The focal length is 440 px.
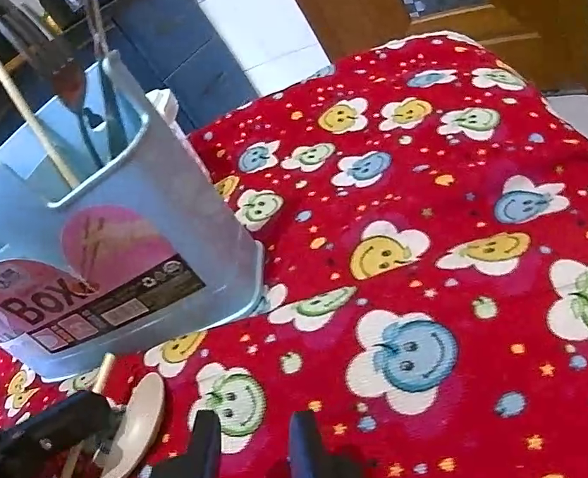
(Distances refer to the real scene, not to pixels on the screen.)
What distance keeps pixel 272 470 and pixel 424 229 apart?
13.1 centimetres

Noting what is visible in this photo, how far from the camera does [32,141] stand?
8.39 inches

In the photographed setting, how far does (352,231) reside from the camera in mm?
221

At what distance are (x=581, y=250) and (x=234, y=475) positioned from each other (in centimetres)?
15.9

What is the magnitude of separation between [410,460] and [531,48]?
135.7 centimetres

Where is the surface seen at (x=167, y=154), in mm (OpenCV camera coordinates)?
(-58, -41, 196)

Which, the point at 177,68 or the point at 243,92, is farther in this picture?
the point at 243,92

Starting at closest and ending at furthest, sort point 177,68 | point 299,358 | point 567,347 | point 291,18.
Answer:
point 567,347
point 299,358
point 177,68
point 291,18

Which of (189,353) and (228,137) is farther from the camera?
(228,137)

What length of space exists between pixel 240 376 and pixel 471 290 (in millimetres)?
99

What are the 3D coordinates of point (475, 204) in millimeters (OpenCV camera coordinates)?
(90, -20, 202)

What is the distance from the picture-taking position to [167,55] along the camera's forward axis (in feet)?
3.663

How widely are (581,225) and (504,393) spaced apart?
80mm

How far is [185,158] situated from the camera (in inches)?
8.31

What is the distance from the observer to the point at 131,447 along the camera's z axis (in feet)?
0.561

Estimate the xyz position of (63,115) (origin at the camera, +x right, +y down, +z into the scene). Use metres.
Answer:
(-0.122, -0.073, 0.207)

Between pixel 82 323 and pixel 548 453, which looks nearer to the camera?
pixel 548 453

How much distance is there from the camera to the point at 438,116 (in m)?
0.265

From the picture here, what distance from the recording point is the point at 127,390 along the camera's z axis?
204 millimetres

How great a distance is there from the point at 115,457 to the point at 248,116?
301 mm

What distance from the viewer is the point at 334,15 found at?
47.49 inches

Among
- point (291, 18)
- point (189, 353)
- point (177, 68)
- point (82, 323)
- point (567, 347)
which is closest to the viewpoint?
point (567, 347)

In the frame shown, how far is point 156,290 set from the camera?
20.9 cm
